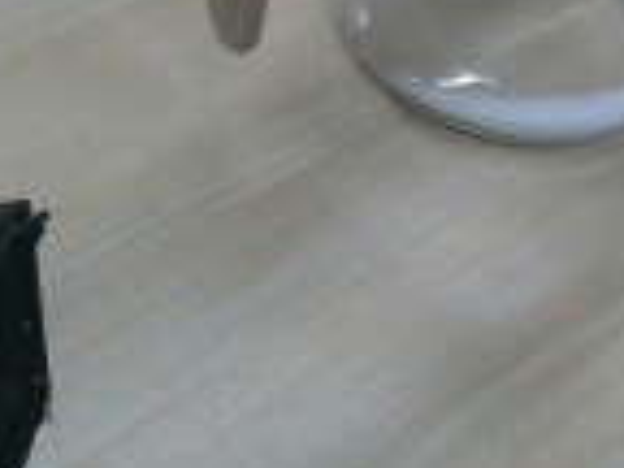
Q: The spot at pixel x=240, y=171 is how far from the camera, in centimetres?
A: 18.1 cm.
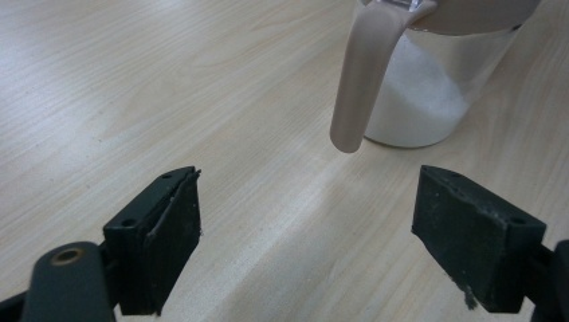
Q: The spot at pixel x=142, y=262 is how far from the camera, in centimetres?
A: 6.4 cm.
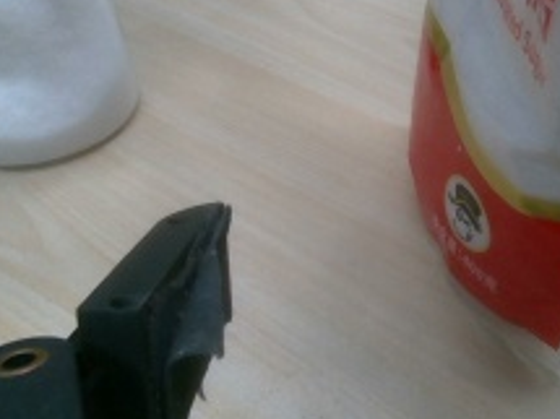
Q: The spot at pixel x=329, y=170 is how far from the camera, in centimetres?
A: 22.5 cm.
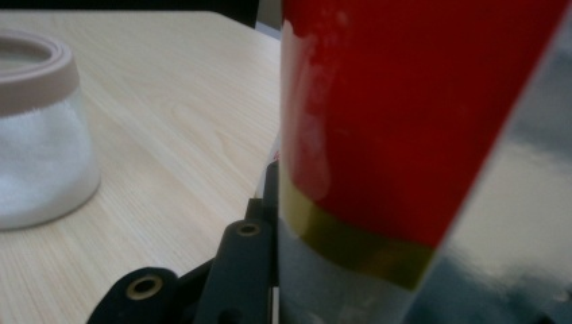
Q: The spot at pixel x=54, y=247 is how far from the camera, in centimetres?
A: 17.1 cm.
